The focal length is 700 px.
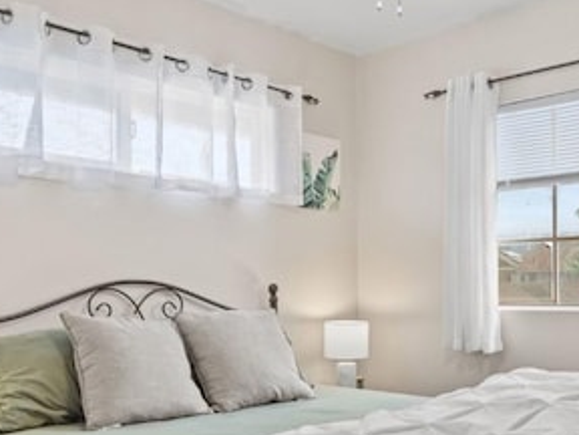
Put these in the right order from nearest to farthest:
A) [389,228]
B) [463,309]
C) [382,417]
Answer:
[382,417] < [463,309] < [389,228]

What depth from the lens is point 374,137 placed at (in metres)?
4.50

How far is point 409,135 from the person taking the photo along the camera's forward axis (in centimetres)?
429

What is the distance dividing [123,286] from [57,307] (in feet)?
1.07

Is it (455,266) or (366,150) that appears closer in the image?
(455,266)

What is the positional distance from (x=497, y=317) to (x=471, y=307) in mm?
153

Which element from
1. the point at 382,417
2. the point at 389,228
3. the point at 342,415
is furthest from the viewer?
the point at 389,228

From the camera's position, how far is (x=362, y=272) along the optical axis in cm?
449

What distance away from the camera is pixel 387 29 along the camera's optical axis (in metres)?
4.18

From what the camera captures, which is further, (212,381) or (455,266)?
(455,266)

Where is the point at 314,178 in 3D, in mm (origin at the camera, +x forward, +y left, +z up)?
(4310, -167, 232)

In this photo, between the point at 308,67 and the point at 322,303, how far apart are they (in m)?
1.44

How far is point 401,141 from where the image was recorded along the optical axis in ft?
14.2

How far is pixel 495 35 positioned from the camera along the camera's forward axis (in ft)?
12.7

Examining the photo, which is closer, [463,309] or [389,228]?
[463,309]

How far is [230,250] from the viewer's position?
3854 mm

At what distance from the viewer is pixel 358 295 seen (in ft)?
14.8

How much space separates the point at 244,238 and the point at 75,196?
0.95m

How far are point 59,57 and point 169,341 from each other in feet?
4.39

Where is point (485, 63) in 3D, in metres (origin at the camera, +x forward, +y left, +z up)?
(3.90, -1.11, 0.87)

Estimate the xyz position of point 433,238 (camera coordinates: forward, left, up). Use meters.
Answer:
(4.10, -0.87, -0.13)

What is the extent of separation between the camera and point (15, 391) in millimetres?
2613

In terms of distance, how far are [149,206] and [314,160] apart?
1.18 metres
